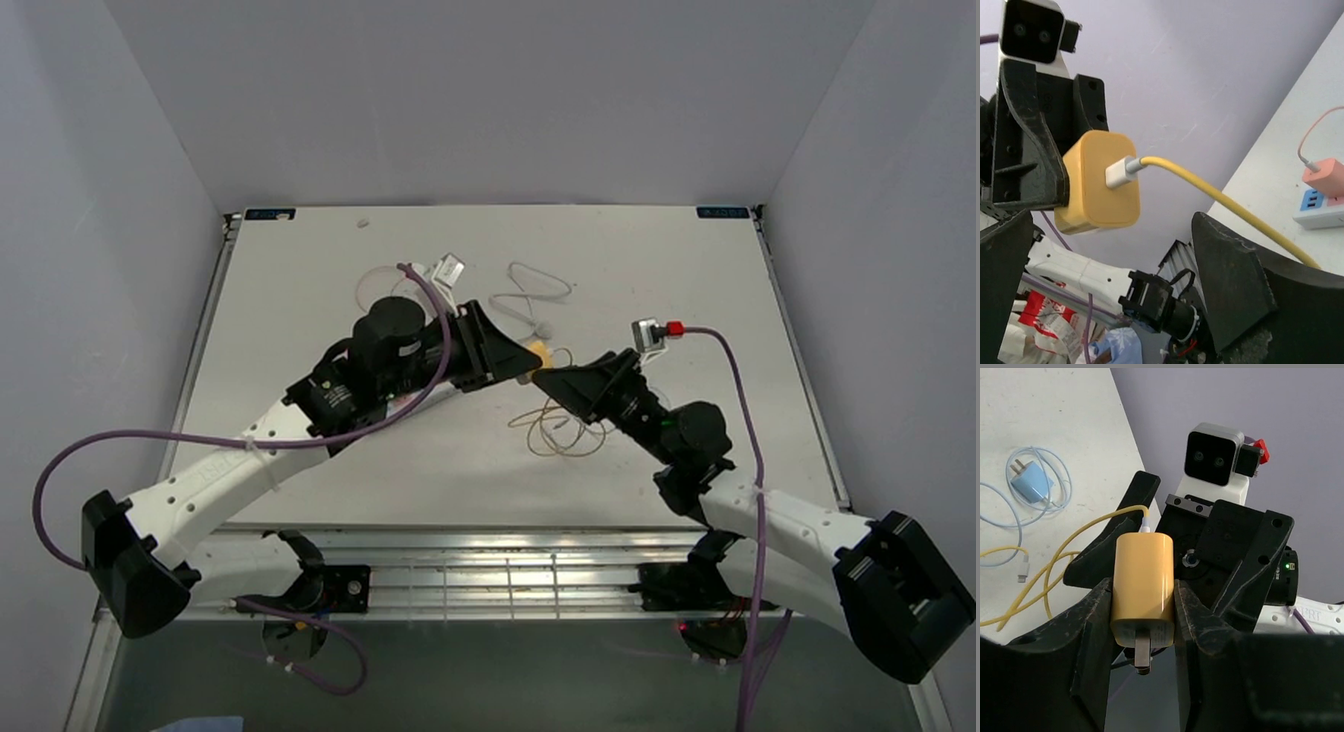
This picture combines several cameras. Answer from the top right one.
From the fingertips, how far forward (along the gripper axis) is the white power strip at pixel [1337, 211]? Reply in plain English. The remaining forward travel before the fingers are even with the white power strip at pixel [1337, 211] is 4.7 in.
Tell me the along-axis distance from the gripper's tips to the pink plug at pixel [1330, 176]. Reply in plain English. The fingertips would draw level with the pink plug at pixel [1330, 176] after a forward move of 5.6 in.
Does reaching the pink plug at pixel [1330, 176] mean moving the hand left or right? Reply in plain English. To reach the pink plug at pixel [1330, 176], the hand has to go right.
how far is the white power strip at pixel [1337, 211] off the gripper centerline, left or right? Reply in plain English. The sideways correction needed to align the end effector with the white power strip at pixel [1337, 211] is 10.3 in right.
